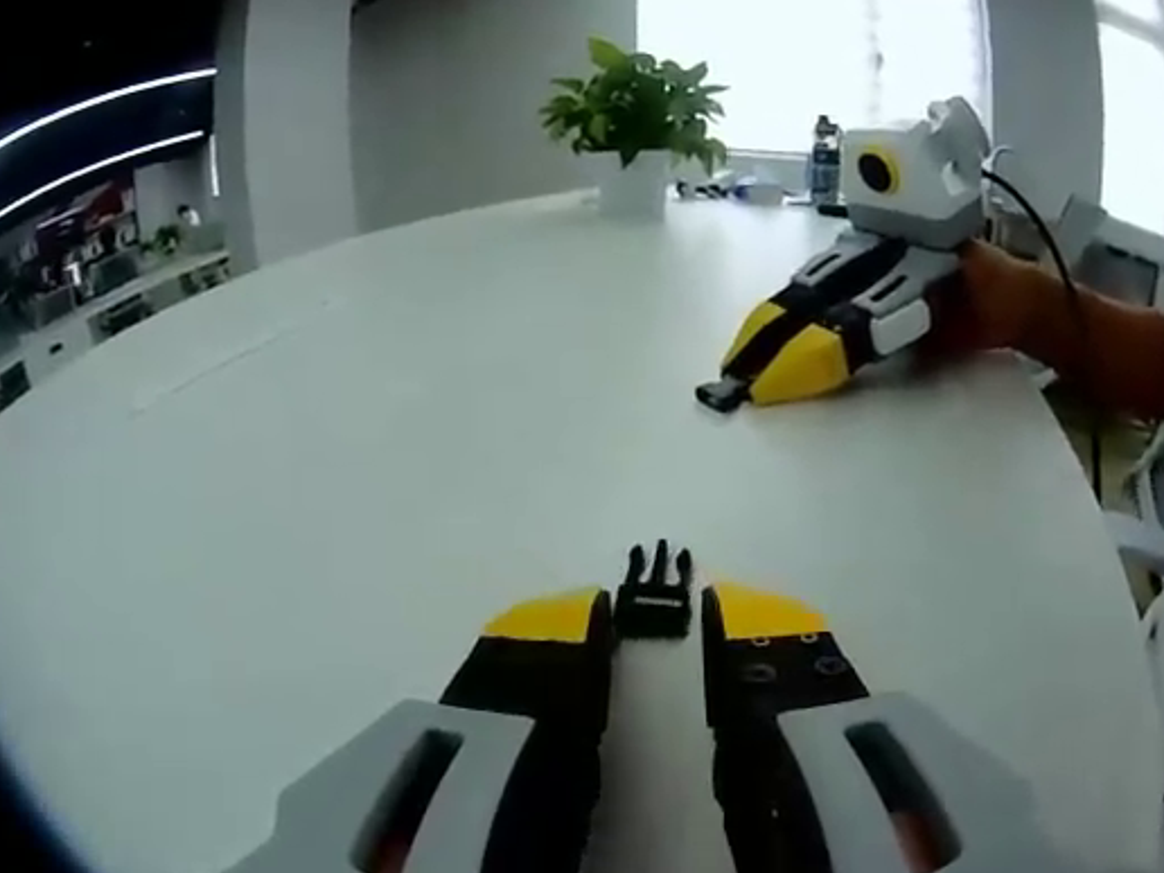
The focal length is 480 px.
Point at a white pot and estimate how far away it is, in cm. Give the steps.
Location: (632, 190)
Endpoints: (598, 183), (666, 183)
Span in the image = 666 - 598 = 68 px
Physical span: about 12.9 cm
Depth = focal length * physical span / span in the image = 480 * 12.9 / 68 = 91.1 cm
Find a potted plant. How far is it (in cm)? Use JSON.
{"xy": [644, 111], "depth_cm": 77.5}
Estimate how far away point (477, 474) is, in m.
0.186
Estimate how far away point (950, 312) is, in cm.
24.3
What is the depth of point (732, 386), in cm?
23.4
